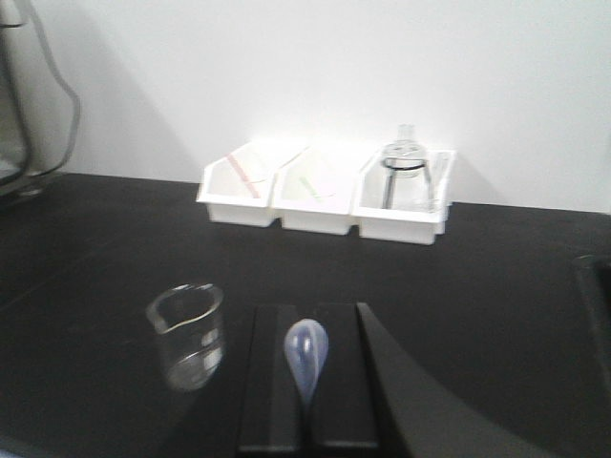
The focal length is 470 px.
Q: If I'm looking through this camera, how far away is the surface at (387, 112)? Round it.
A: 98cm
Q: If I'm looking through this camera, how far away is the surface at (51, 22)? Round it.
A: 120cm
Q: If I'm looking through this camera, how far away is the surface at (110, 198)? Round it.
A: 116cm
